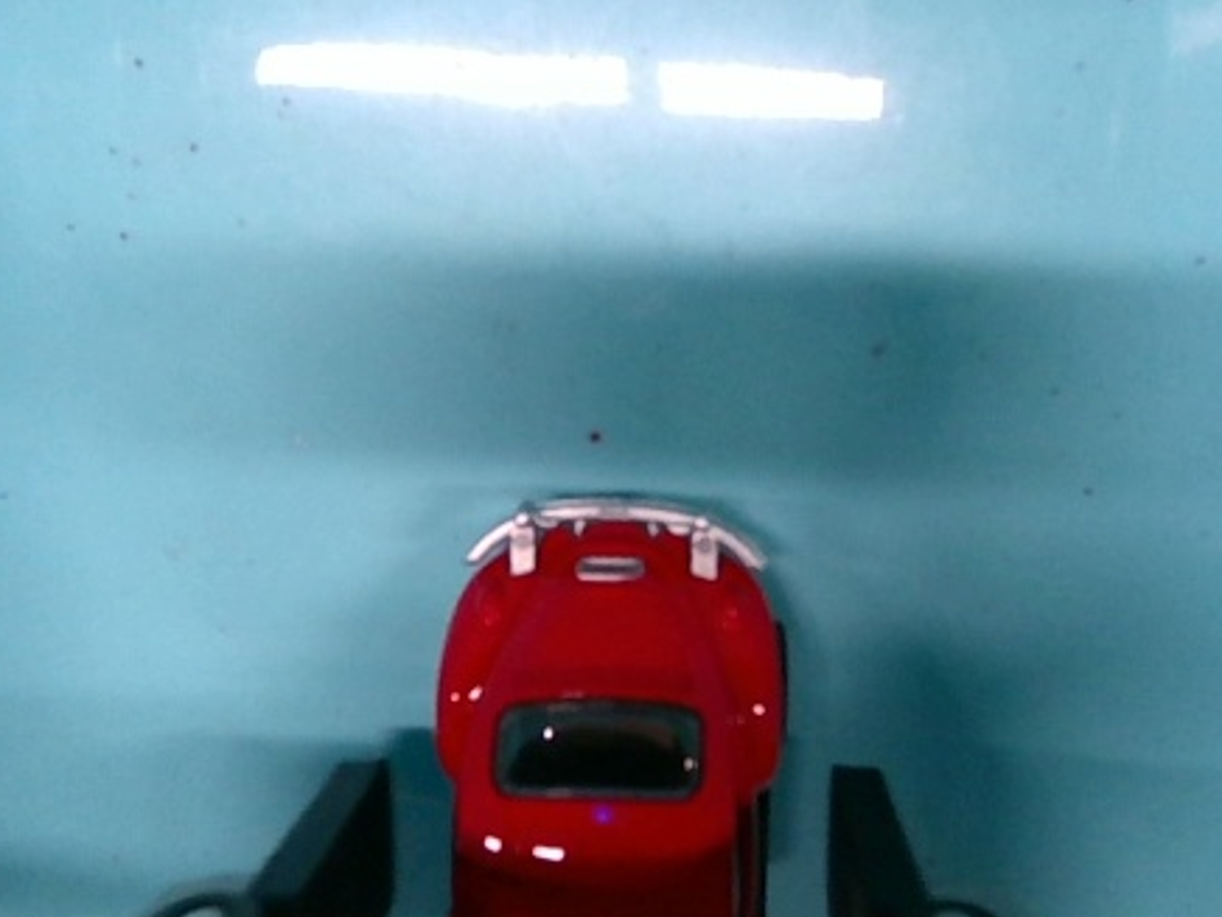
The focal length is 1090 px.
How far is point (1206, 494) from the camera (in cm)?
15.4
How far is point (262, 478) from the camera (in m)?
0.155
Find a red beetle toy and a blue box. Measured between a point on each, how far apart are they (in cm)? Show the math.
Red beetle toy: at (609, 828), depth ~ 12.4 cm
Blue box: at (1046, 307), depth ~ 14.9 cm
Gap across the image ~ 8.6 cm
Depth gap = 14.9 - 12.4 = 2.5 cm
Distance = sqrt(gap across the image**2 + depth gap**2) = sqrt(8.6**2 + 2.5**2) = 9.0 cm
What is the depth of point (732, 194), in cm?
14.7
